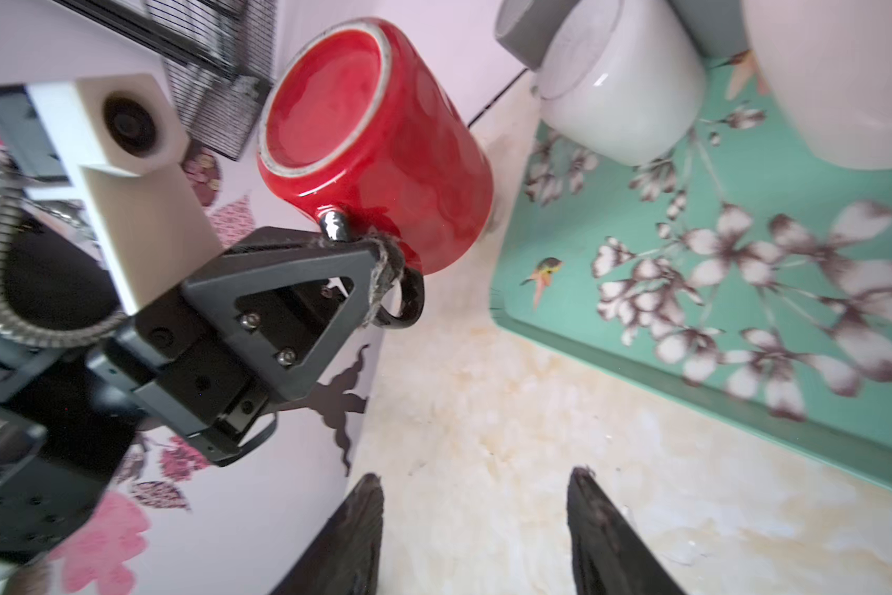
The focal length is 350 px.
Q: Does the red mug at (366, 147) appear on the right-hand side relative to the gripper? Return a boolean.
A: false
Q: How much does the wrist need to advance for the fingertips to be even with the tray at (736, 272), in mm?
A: about 123 mm
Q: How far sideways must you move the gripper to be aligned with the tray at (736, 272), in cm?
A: right by 14.8 cm
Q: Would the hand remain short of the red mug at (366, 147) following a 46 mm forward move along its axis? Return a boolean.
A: true
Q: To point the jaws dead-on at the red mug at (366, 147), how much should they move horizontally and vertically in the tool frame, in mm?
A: left by 44 mm and up by 73 mm
